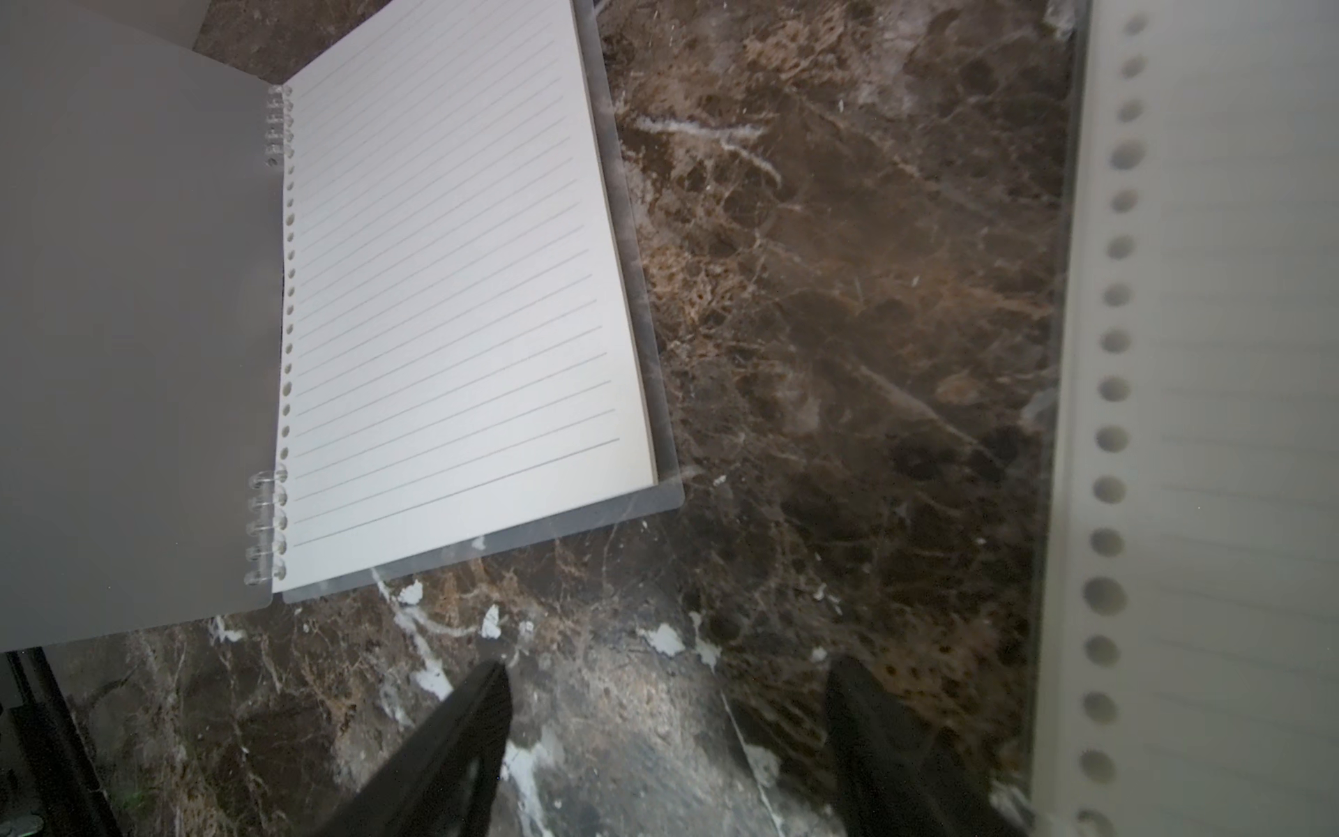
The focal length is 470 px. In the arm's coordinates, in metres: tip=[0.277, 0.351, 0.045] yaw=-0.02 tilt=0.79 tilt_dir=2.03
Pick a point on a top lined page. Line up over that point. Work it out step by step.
Top lined page: pixel (462, 420)
Going straight down, the gripper lands at: (719, 647)
Offset right in the image: about -0.096 m
Offset up in the image: about 0.064 m
Image right, in the arm's axes = (cos(yaw), sin(yaw)) = (cos(-0.02), sin(-0.02)) = (1.000, -0.020)
Image up, in the arm's axes = (-sin(yaw), cos(yaw)) = (0.020, 1.000)
Move = offset right * image right + offset up * image up = -0.096 * (1.000, -0.020) + 0.064 * (0.020, 1.000) = (-0.095, 0.066) m
Target = tip + move = (0.277, 0.351) + (-0.095, 0.066) = (0.182, 0.417) m
Distance to move = sqrt((-0.095)^2 + 0.066^2) = 0.116 m
Lined up before moving (within 0.02 m)? 0.116 >= 0.02, so no
